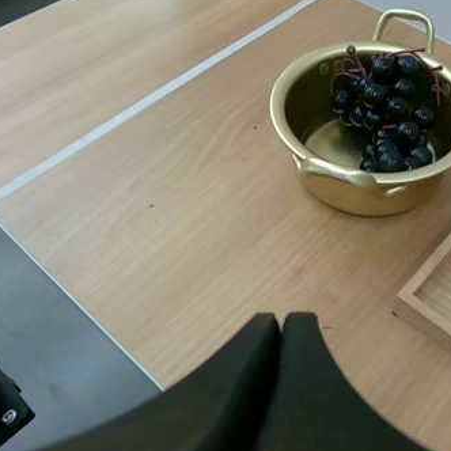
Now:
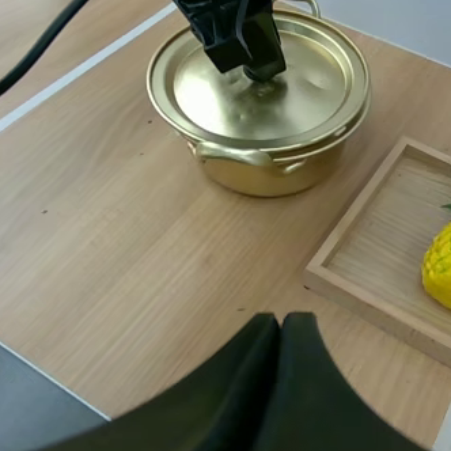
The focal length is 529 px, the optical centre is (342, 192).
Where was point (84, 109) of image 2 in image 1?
[196, 110]
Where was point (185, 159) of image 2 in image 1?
[284, 169]
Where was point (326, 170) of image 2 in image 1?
[425, 195]
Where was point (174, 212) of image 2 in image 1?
[271, 220]
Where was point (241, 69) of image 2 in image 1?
moved
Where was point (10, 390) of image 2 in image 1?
[94, 358]
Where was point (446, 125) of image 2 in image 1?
out of view
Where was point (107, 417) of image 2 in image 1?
hidden
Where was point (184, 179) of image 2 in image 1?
[282, 189]
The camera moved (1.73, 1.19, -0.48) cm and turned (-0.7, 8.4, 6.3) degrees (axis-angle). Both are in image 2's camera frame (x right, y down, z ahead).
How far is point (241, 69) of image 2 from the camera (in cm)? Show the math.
In image 1: it moved, so can't triangulate
Estimated depth ≈ 41.6 cm
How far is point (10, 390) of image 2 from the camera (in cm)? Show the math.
In image 1: (94, 358)
Lens distortion: too large to triangulate
Estimated depth ≈ 99.3 cm
